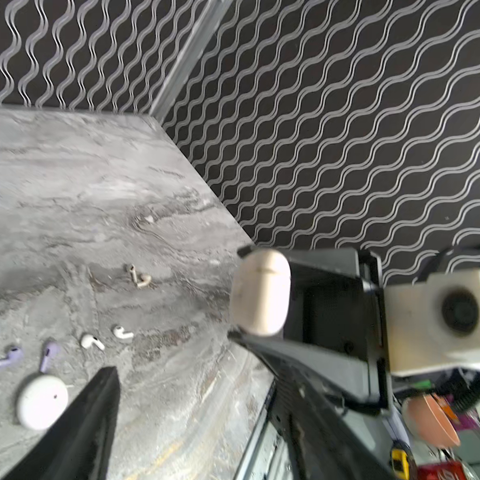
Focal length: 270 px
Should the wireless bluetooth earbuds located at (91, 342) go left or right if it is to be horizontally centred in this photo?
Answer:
Right.
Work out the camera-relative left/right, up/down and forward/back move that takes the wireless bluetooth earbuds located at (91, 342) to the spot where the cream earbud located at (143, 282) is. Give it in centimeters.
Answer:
Right by 4.6 cm / up by 5.5 cm / forward by 11.6 cm.
